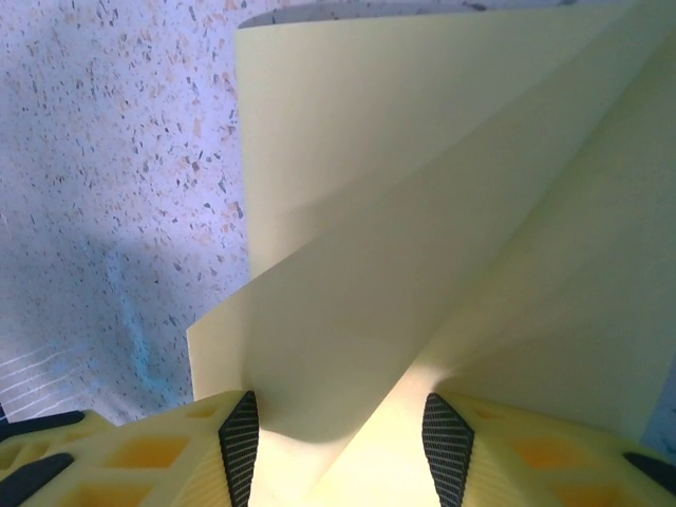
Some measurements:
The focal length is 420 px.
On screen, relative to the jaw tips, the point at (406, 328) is higher.
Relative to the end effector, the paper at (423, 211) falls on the right.
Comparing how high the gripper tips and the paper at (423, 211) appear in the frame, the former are lower.
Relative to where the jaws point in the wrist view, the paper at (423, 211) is 4.6 centimetres up.
